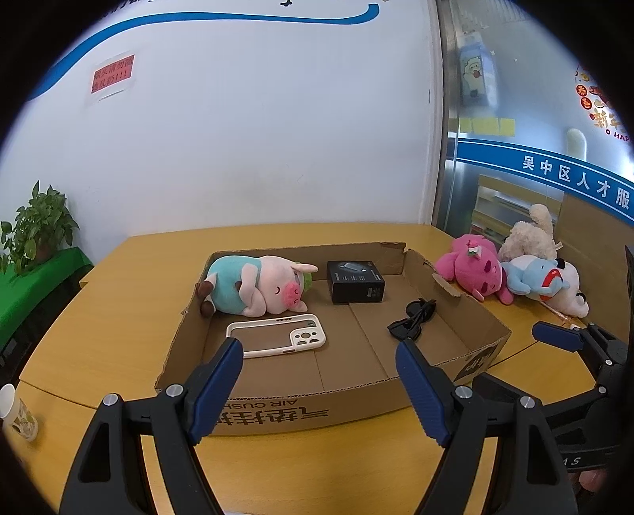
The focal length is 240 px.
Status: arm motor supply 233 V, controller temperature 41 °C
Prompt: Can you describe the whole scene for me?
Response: An open cardboard box sits on a yellowish wooden table, holding a plush pig, a phone case, a small black box and a black cable. More plush toys are piled on the right, and a leafy green plant stands on a green cloth at the left. Black gripper arms with blue pads reach in from the bottom of the view.

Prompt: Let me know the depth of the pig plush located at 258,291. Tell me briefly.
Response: In this image, the depth of the pig plush located at 258,291 is roughly 37.8 cm.

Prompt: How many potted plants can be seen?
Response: There is one potted plant.

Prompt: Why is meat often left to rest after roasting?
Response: Resting lets the juices settle back through the meat so it stays moist when cut.

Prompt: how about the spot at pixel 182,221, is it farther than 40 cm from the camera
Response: Yes.

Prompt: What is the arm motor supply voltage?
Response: 233 V

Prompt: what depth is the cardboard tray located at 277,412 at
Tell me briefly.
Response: The cardboard tray located at 277,412 lies at roughly 20.2 cm from the camera.

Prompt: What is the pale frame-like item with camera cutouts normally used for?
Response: Protecting a phone

